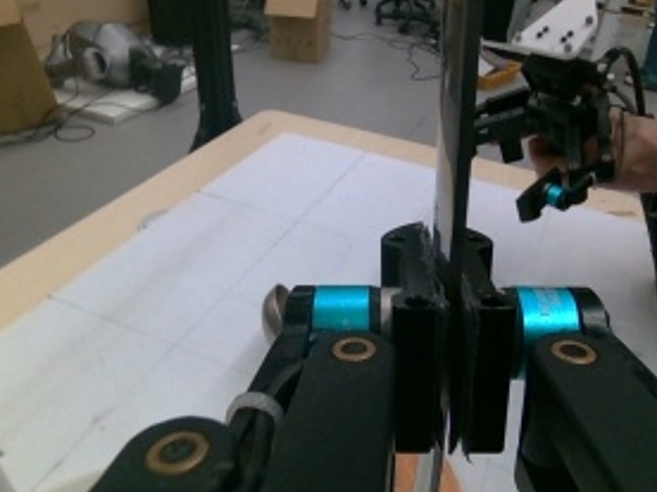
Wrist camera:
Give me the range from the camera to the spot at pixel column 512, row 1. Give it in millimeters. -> 3262 millimeters.
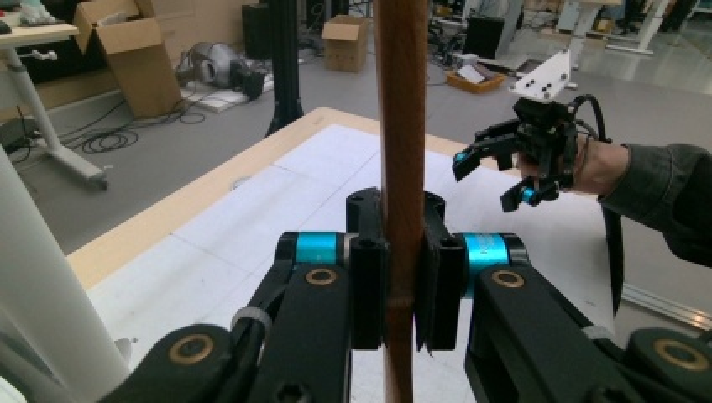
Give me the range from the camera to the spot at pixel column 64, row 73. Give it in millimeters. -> 2122 millimeters.
